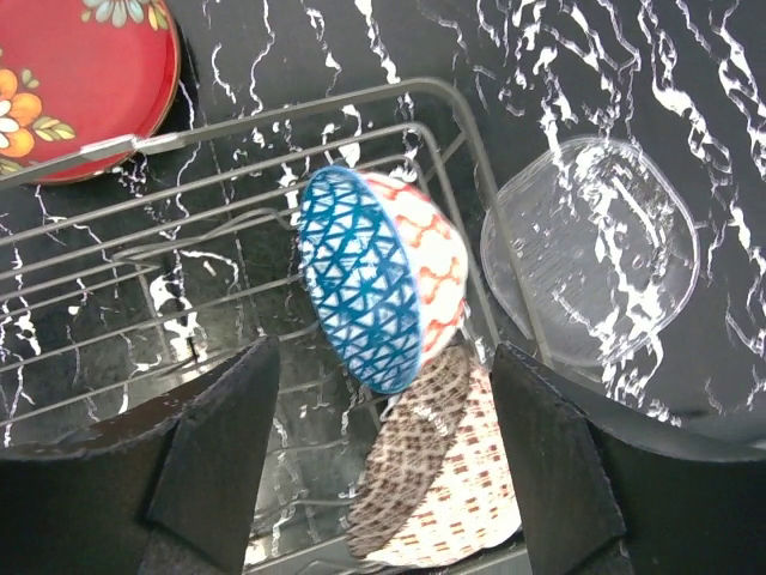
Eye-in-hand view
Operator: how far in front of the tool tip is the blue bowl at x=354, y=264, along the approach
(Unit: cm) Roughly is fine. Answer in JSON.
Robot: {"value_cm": 6}
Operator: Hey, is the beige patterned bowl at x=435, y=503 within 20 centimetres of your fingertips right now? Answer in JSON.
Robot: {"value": true}
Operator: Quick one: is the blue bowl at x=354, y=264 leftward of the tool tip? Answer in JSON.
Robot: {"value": true}
